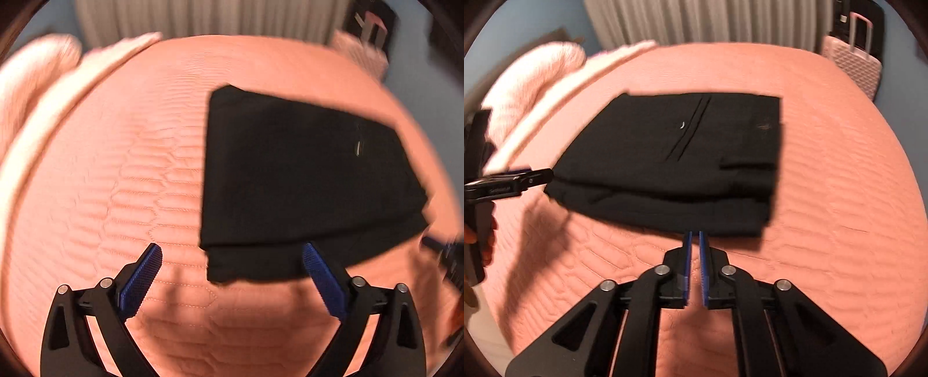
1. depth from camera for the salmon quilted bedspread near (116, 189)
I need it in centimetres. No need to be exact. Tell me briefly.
The estimated depth of the salmon quilted bedspread near (116, 189) from the camera is 18 cm.
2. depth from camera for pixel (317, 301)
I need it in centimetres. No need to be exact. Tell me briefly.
The estimated depth of pixel (317, 301) from the camera is 12 cm.
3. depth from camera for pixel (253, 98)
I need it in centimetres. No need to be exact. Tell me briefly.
The estimated depth of pixel (253, 98) from the camera is 26 cm.
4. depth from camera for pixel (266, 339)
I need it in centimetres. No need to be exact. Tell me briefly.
The estimated depth of pixel (266, 339) from the camera is 11 cm.
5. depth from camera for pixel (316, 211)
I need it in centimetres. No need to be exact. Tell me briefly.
The estimated depth of pixel (316, 211) from the camera is 16 cm.
